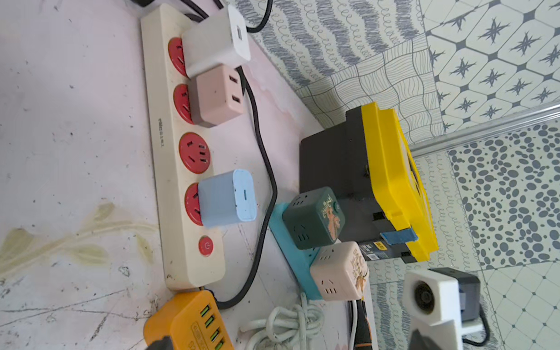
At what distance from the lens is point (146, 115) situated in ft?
0.96

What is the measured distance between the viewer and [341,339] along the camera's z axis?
1.784 ft

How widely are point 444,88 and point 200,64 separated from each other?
0.62 meters

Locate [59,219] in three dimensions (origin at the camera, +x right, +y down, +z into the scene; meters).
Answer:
(-0.146, 0.028, 0.208)

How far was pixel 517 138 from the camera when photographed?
781 millimetres

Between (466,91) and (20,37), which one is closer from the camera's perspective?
(20,37)

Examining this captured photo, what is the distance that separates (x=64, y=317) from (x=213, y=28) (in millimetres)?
237

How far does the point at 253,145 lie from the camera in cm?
44.9

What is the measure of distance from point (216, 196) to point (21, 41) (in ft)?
0.54

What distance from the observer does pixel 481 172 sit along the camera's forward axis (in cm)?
79.7

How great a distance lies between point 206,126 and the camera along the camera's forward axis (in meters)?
0.30

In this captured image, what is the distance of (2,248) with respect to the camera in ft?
0.59

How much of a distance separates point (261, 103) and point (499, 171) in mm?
665

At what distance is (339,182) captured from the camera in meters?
0.50

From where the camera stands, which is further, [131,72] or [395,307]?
[395,307]

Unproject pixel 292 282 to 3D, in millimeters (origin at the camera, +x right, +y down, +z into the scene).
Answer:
(19, 149, 448)

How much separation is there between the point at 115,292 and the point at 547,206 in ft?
2.88

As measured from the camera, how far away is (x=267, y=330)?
1.017ft

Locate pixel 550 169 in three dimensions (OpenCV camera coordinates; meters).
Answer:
(0.652, -0.011, 0.714)

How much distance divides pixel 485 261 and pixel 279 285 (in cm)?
58.6

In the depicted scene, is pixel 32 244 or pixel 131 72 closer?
pixel 32 244

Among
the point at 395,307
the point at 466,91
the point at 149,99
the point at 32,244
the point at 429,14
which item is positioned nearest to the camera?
the point at 32,244

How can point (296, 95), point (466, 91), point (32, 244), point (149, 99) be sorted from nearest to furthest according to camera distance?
point (32, 244), point (149, 99), point (296, 95), point (466, 91)
